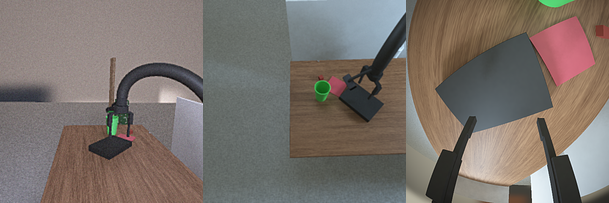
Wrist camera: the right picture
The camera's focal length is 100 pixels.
Operator: Is the tile at (564, 50) to the gripper's left or to its right?
1) left 2) right
Robot: 2
Operator: In the wrist camera image, what side-to-side and up-down translation aligns the tool tip with the cube at (601, 33)?
1) right 16.9 cm, then down 15.1 cm 2) left 16.9 cm, then up 15.1 cm 3) left 16.9 cm, then down 15.1 cm 4) right 16.9 cm, then up 15.1 cm
Robot: 4
Operator: quick one: wrist camera frame, up or down for the fingers to point at the tile at (564, 50)
1) down 2) up
Robot: 2
